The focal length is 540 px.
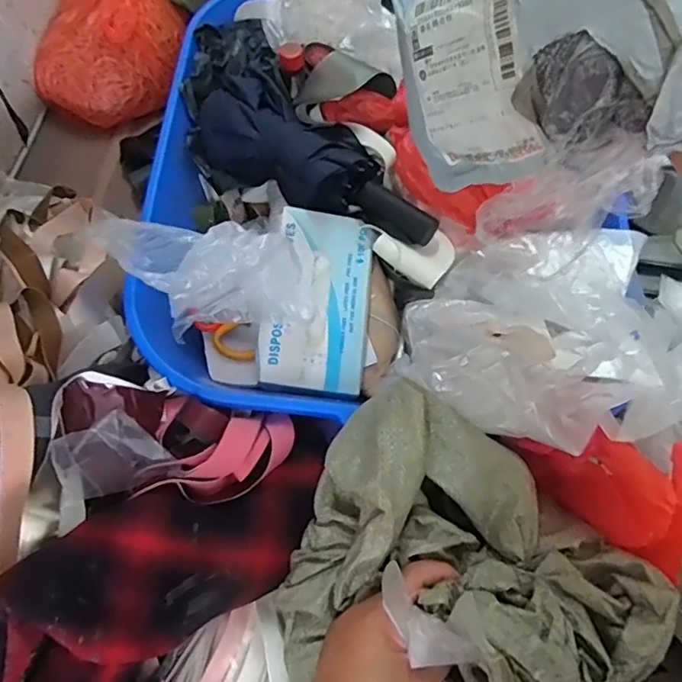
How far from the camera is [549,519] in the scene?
18.20 inches

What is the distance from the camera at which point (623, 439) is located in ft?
1.530

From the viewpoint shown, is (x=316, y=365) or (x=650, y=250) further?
(x=650, y=250)

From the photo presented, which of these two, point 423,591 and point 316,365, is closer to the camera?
point 423,591

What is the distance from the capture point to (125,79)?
31.64 inches

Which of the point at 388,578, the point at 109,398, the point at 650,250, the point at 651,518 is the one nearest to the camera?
the point at 388,578

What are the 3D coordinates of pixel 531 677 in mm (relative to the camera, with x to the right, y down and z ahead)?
(115, 204, 327)

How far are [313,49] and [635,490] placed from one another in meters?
0.639

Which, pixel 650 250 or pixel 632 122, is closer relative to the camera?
pixel 632 122

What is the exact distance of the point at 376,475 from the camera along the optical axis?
383 millimetres

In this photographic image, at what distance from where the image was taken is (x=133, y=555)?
15.70 inches

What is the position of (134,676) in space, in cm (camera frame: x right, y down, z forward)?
(-17.6, 28.7, 46.1)

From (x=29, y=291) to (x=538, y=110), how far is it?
49.6 centimetres

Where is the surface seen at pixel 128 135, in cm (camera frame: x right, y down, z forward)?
(-32.3, -31.3, 82.0)

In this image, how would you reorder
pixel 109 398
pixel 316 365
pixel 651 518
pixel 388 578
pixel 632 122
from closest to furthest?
pixel 632 122 < pixel 388 578 < pixel 651 518 < pixel 109 398 < pixel 316 365

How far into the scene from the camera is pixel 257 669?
467 mm

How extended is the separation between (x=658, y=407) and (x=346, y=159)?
386 millimetres

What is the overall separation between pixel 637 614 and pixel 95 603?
1.285ft

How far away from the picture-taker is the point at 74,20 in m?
0.805

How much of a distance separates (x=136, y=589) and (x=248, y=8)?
710mm

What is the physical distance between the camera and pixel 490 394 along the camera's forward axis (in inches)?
15.69

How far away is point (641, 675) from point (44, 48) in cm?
102.9

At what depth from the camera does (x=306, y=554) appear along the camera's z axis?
0.450 m
